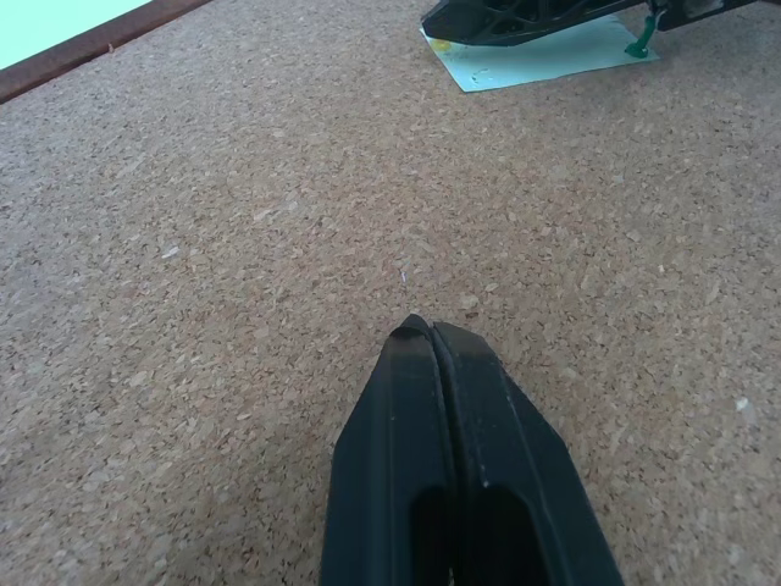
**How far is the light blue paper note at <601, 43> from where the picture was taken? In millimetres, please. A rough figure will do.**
177mm

